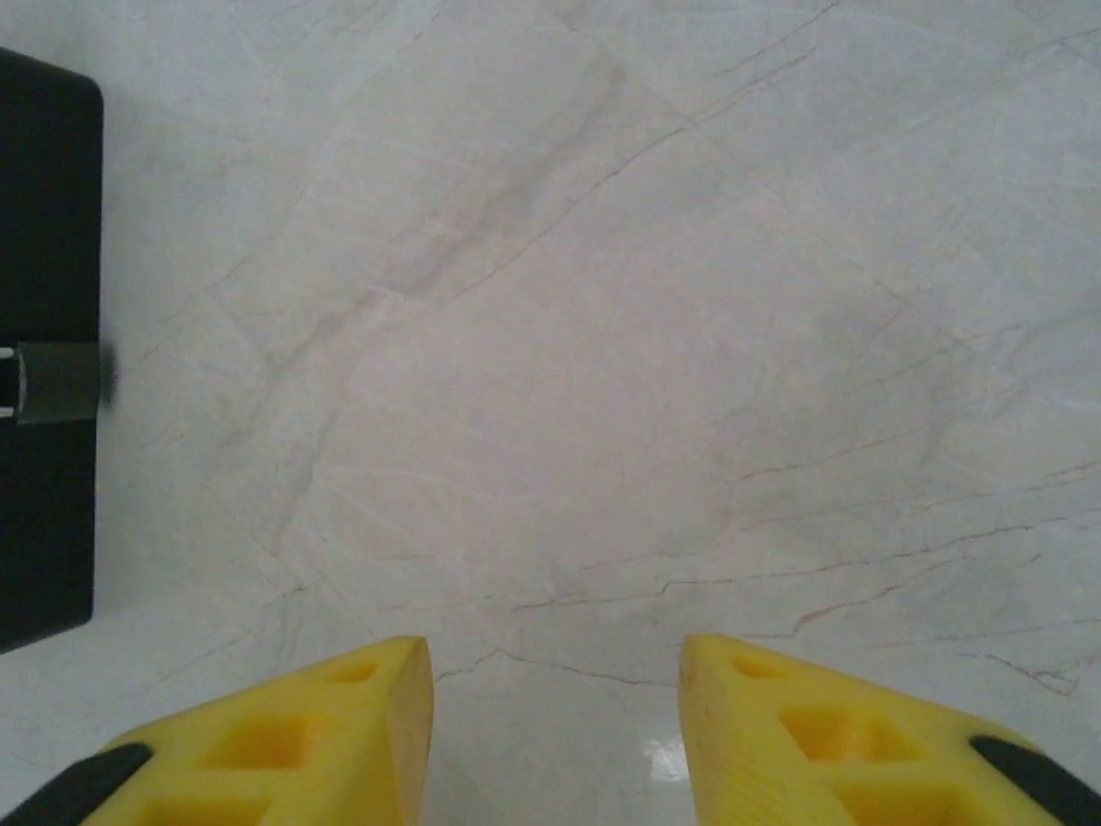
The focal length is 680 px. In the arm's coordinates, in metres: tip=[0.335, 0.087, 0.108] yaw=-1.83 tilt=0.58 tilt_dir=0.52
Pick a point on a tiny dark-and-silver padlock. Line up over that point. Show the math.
Tiny dark-and-silver padlock: at (52, 384)
Spot straight below the gripper: (702, 524)
Offset right in the picture ≈ -0.242 m
Offset up in the picture ≈ 0.040 m
Picture right, in the arm's axes = (cos(yaw), sin(yaw)) = (cos(-1.83), sin(-1.83)) = (-0.256, -0.967)
Picture up, in the arm's axes = (-sin(yaw), cos(yaw)) = (0.967, -0.256)
Move = offset right · picture right + offset up · picture up = -0.242 · (-0.256, -0.967) + 0.040 · (0.967, -0.256) = (0.101, 0.224) m
Goal = tip + move = (0.335, 0.087) + (0.101, 0.224) = (0.436, 0.311) m
Distance to move = √(0.101² + 0.224²) = 0.246 m
Already lined up (within 0.02 m)? 0.246 ≥ 0.02, so no
